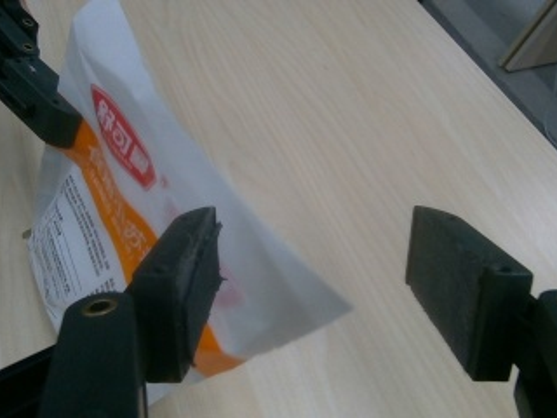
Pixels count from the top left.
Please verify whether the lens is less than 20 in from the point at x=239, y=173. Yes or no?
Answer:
Yes
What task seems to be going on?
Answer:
A robot appears to be handling a packaged item on a table, possibly with two grippers.
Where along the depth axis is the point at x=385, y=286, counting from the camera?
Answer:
The estimated depth of the point at x=385, y=286 from the camera is 12.3 in.
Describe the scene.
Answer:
A white and orange package with a red oval logo rests on a light wood-grain surface. Black gripper jaws stand open in the foreground, and another dark mechanical part touches the package at the upper left. A grey area is visible beyond the surface's edge at the upper right.
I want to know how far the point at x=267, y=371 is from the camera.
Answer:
The point at x=267, y=371 lies at roughly 10.4 in from the camera.
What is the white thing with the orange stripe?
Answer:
It is a printed plastic package or bag.
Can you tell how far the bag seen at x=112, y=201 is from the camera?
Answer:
Measured from the camera, the bag seen at x=112, y=201 is 6.8 in away.
